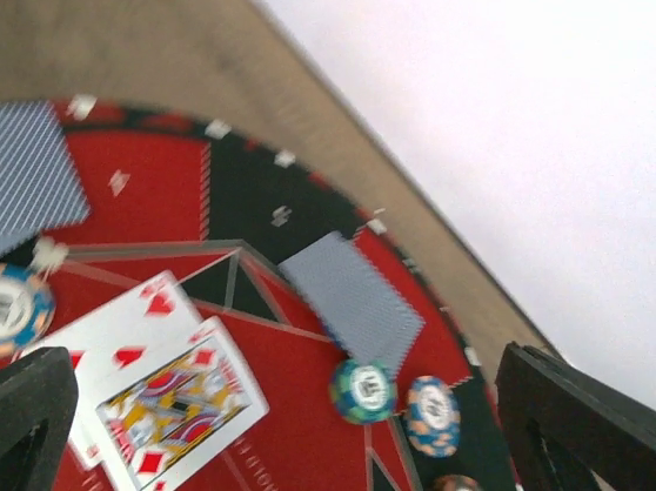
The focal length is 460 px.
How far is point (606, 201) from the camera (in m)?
0.356
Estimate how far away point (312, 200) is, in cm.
35.7
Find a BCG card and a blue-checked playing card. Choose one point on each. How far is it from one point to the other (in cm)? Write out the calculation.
BCG card: pixel (164, 415), depth ≈ 22.7 cm
Blue-checked playing card: pixel (9, 180), depth ≈ 24.0 cm
Gap across the image ≈ 14.5 cm
Depth gap = 24.0 - 22.7 = 1.3 cm
Distance = sqrt(gap across the image^2 + depth gap^2) = sqrt(14.5^2 + 1.3^2) = 14.6 cm
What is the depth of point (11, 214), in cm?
22.8
